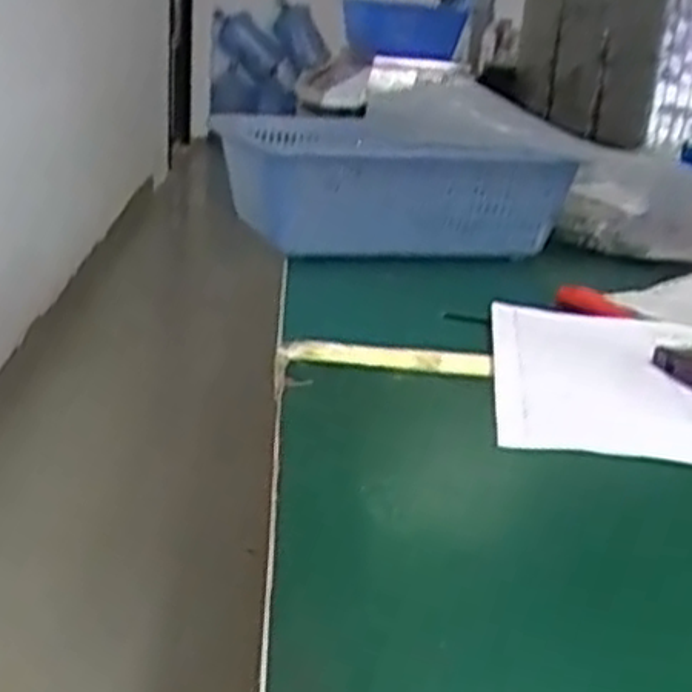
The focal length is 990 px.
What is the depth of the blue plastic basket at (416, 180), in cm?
91.2
